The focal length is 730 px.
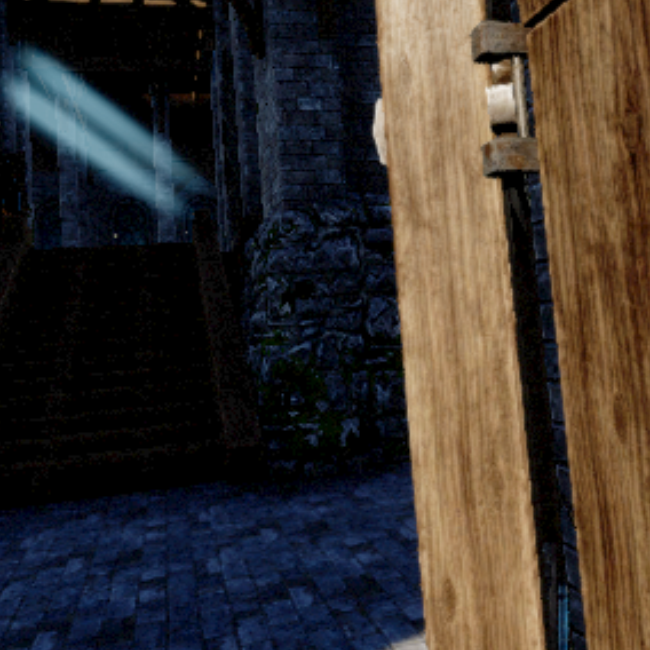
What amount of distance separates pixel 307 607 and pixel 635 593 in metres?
3.91

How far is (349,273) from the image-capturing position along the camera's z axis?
28.8 ft

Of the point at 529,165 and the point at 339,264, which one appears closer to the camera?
the point at 529,165

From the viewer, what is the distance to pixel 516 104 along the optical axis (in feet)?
3.86

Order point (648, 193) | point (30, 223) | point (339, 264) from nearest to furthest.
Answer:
point (648, 193) → point (339, 264) → point (30, 223)

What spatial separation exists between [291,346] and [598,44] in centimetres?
764

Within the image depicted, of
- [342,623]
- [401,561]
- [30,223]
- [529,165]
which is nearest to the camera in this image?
[529,165]

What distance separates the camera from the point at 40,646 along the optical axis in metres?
4.51

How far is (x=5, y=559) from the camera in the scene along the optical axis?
6.36 m

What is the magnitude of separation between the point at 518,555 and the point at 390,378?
24.7 ft

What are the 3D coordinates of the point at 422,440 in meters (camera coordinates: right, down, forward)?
(0.17, 0.19, 1.27)

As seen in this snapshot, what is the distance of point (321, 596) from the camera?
482 centimetres

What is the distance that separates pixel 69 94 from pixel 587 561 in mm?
25609

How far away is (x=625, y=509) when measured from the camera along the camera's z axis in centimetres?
101

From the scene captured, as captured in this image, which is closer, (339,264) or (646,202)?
(646,202)

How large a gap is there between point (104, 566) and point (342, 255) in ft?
14.2

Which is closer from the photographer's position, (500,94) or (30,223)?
(500,94)

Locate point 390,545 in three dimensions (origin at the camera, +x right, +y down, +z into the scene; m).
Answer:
(0.52, 1.63, 5.68)

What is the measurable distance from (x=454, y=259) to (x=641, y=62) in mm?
466

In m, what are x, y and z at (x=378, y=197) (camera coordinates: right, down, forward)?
(0.72, -1.66, 9.25)

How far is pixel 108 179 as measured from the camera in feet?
105

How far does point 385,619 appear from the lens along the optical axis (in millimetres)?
4360

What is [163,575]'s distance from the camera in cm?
554
